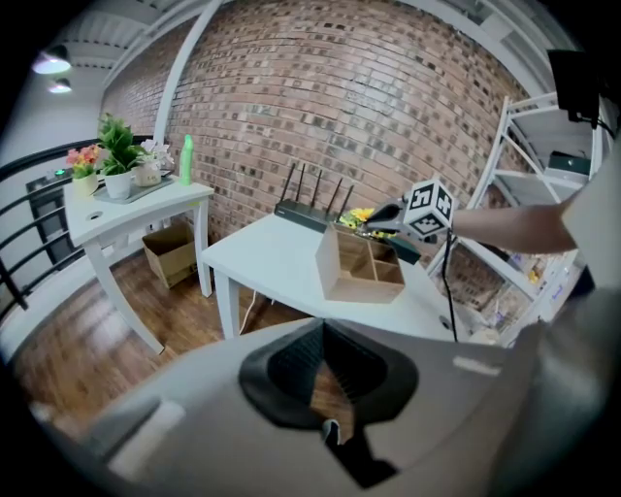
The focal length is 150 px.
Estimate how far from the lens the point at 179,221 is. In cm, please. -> 99 cm.
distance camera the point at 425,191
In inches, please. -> 9 in.
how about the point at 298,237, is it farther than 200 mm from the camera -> Yes.
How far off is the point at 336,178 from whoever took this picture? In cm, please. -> 70 cm.
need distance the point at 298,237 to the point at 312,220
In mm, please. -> 112 mm.
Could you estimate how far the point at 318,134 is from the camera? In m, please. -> 0.62 m.
